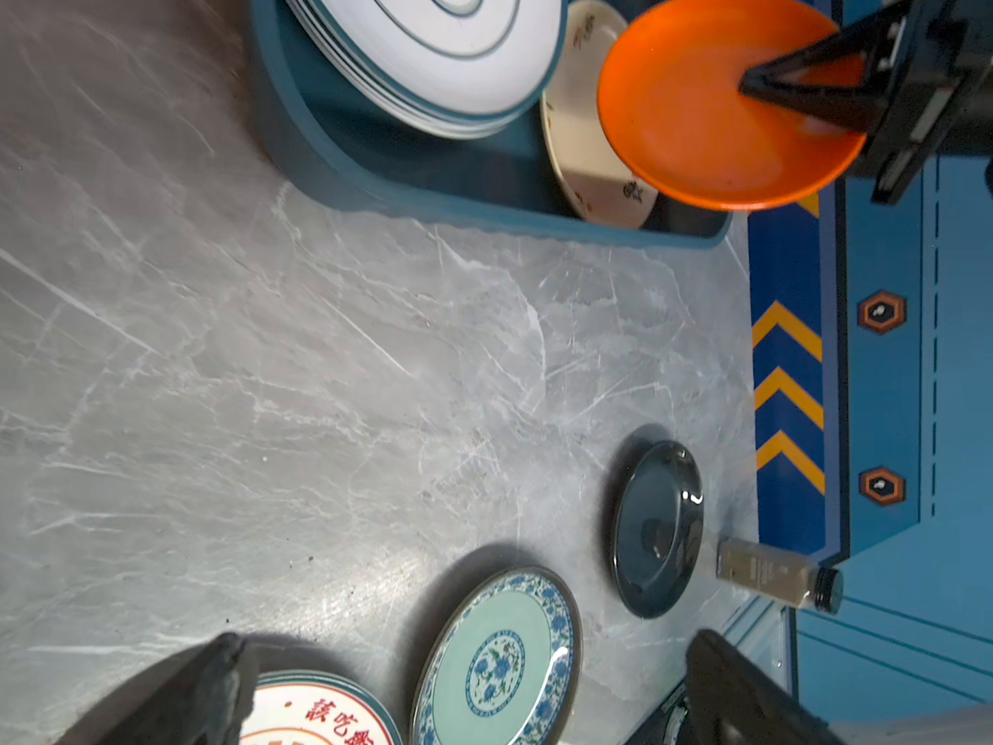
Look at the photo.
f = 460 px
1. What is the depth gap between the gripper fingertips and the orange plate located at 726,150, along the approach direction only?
247 millimeters
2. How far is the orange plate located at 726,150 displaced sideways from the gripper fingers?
161 millimeters right
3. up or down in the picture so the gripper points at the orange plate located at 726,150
up
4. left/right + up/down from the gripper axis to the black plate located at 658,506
186 millimeters right; 192 millimeters down
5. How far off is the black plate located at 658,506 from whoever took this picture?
434 millimeters
